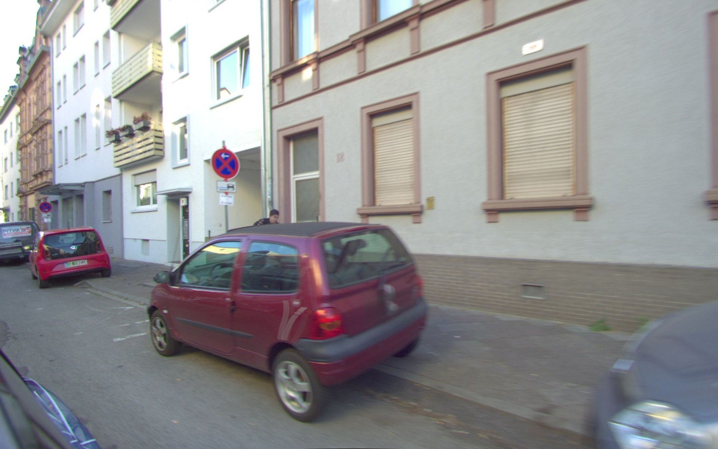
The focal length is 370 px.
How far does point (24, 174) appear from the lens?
29.6 meters

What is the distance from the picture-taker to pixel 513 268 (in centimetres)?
525

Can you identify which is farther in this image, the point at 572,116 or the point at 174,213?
the point at 174,213

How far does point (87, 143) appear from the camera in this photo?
730 inches

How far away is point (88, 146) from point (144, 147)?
598 cm

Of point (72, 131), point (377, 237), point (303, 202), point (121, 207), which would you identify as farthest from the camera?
point (72, 131)

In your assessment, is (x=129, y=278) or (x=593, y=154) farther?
(x=129, y=278)

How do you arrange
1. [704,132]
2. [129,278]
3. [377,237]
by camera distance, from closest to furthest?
[377,237] → [704,132] → [129,278]

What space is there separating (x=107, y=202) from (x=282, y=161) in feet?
42.1

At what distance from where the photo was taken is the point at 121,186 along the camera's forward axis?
1565cm

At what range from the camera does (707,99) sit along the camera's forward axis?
13.2ft

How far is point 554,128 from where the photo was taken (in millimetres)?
5168

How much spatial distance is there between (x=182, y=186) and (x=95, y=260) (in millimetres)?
3200

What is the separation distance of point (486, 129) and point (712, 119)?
96.8 inches

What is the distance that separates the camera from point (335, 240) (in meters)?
2.94

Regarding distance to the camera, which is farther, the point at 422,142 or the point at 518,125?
the point at 422,142

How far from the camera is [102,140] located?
1709 centimetres

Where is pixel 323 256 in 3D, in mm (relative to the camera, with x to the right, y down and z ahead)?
(-327, 358, 4100)

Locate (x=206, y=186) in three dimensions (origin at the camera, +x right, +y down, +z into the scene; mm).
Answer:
(-4414, -1089, 11242)

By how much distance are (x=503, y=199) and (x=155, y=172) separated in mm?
12522

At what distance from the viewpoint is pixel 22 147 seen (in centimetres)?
2967

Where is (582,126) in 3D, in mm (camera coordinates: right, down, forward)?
(2937, -1206, 4792)

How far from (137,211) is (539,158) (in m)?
14.5
